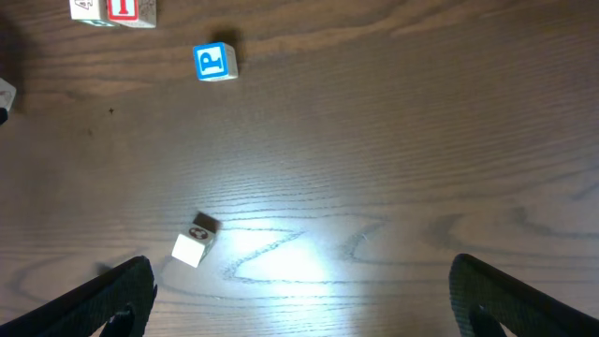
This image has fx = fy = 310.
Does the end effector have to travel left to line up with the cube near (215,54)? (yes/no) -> Yes.
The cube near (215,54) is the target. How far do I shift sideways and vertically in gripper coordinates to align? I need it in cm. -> Shift 7.4 cm to the left and 5.0 cm up.
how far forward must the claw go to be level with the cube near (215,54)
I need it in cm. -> 21.7 cm or so.
